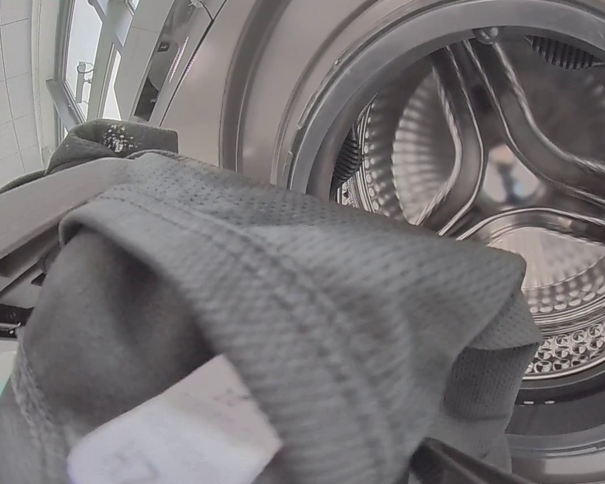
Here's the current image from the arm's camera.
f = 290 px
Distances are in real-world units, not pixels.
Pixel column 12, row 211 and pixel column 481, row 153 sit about 463 millimeters from each other.
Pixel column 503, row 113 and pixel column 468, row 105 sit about 47 millimeters from each other.
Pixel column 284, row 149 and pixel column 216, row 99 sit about 76 millimeters from each other.
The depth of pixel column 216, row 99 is 230 millimeters.
